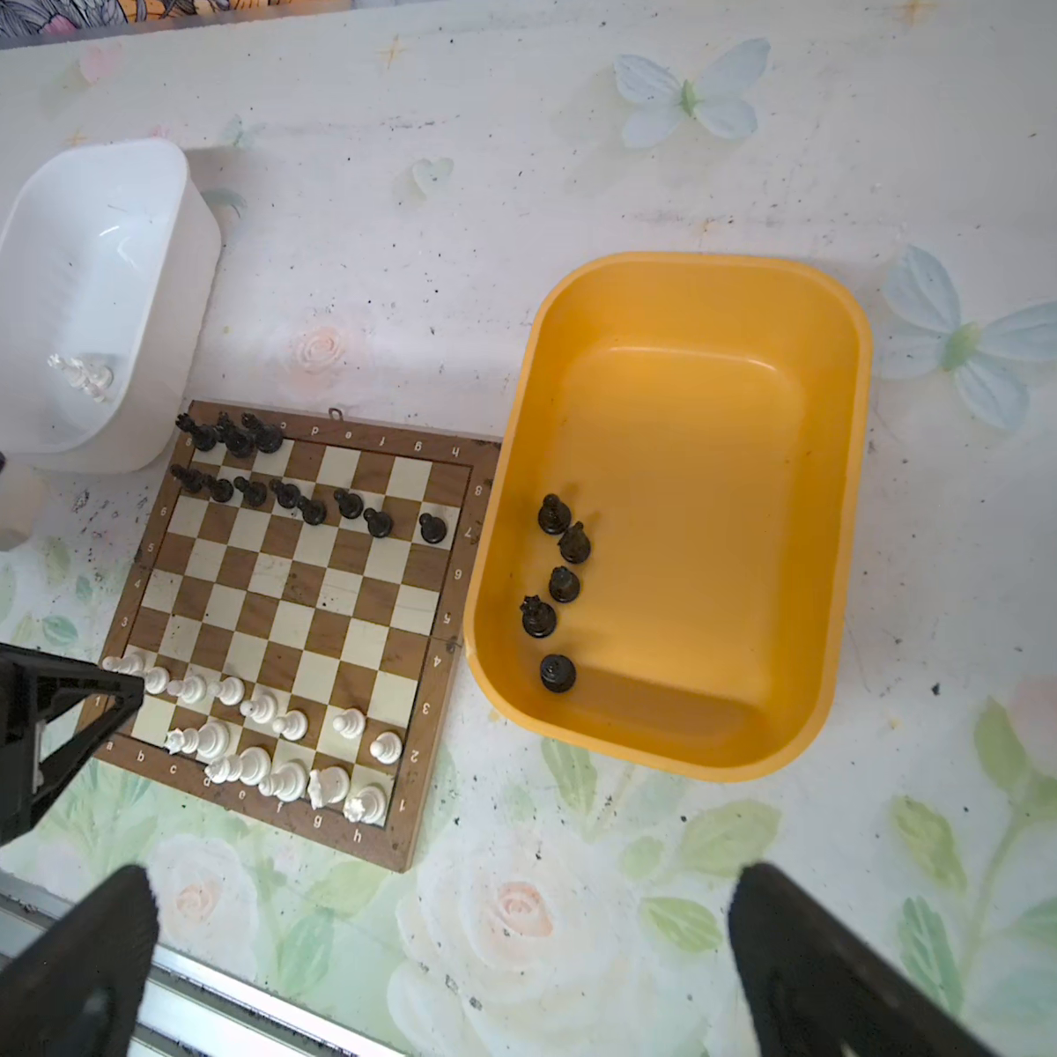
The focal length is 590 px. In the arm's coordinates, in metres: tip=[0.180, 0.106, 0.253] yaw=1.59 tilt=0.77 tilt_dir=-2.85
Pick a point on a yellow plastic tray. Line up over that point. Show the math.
Yellow plastic tray: at (685, 424)
Going straight down, the gripper lands at: (552, 779)
Offset right in the image ≈ 0.090 m
Offset up in the image ≈ 0.188 m
Image right, in the arm's axes = (cos(yaw), sin(yaw)) = (cos(1.59), sin(1.59)) = (-0.019, 1.000)
Image up, in the arm's axes = (-sin(yaw), cos(yaw)) = (-1.000, -0.019)
Move = offset right * image right + offset up * image up = 0.090 * (-0.019, 1.000) + 0.188 * (-1.000, -0.019) = (-0.190, 0.086) m
Goal = tip + move = (0.180, 0.106) + (-0.190, 0.086) = (-0.010, 0.192) m
Length of the move = sqrt((-0.190)^2 + 0.086^2) = 0.209 m
Lined up before the move (within 0.02 m)? 0.209 >= 0.02, so no
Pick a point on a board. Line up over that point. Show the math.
Board: at (315, 610)
Going straight down, the gripper lands at: (552, 779)
Offset right in the image ≈ -0.140 m
Offset up in the image ≈ 0.093 m
Image right, in the arm's axes = (cos(yaw), sin(yaw)) = (cos(1.59), sin(1.59)) = (-0.019, 1.000)
Image up, in the arm's axes = (-sin(yaw), cos(yaw)) = (-1.000, -0.019)
Move = offset right * image right + offset up * image up = -0.140 * (-0.019, 1.000) + 0.093 * (-1.000, -0.019) = (-0.090, -0.142) m
Goal = tip + move = (0.180, 0.106) + (-0.090, -0.142) = (0.090, -0.036) m
Length of the move = sqrt((-0.090)^2 + (-0.142)^2) = 0.168 m
Lined up before the move (within 0.02 m)? 0.168 >= 0.02, so no
